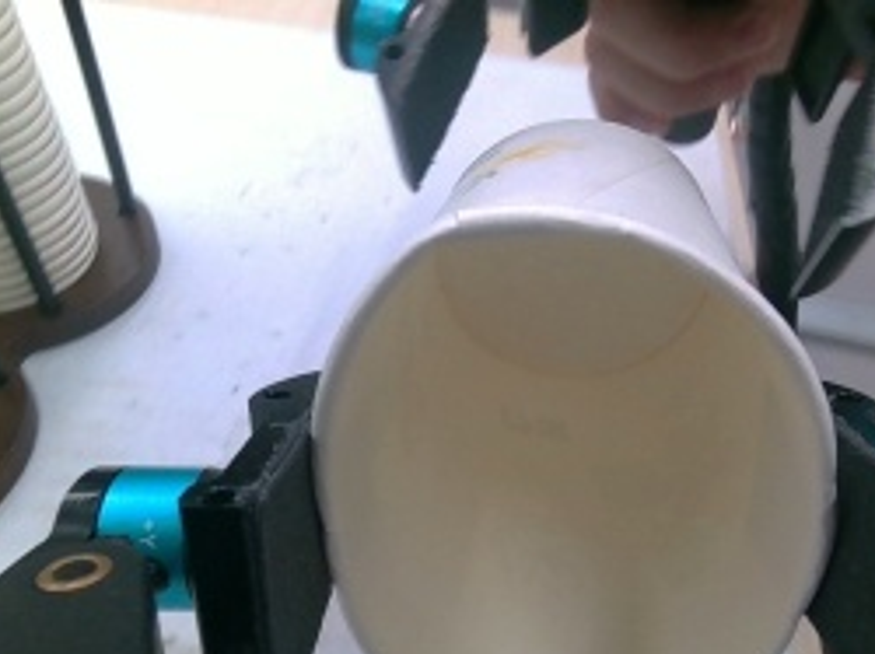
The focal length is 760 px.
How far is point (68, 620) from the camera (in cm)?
6.2
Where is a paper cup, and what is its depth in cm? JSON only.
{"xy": [565, 557], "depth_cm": 10.3}
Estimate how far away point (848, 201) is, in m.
0.126
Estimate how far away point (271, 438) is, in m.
0.084
